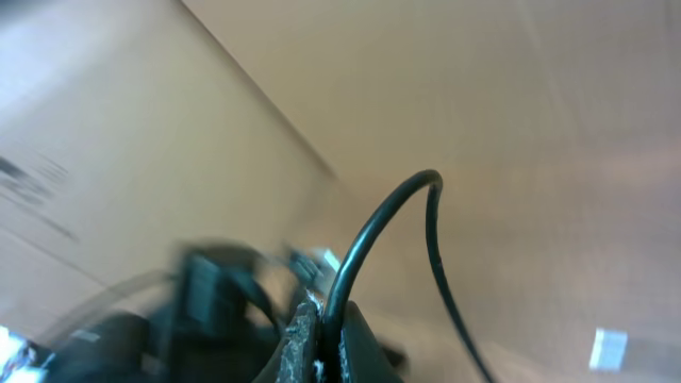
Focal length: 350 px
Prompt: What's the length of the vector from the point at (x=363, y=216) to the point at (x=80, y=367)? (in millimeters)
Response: approx. 688mm

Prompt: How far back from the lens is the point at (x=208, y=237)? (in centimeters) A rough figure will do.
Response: approx. 94cm

